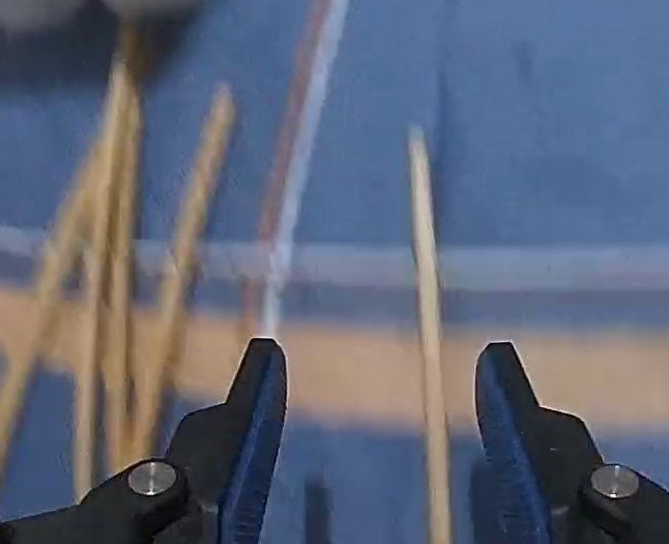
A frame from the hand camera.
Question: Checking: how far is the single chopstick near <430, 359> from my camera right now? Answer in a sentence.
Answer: The distance from the camera to the single chopstick near <430, 359> comes out to 17.5 centimeters.

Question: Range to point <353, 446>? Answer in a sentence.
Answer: Point <353, 446> lies at roughly 17.4 centimeters from the camera.

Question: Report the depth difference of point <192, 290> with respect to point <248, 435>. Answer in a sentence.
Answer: The additional distance from the camera to point <192, 290>, beyond point <248, 435>, is 11.7 centimeters.

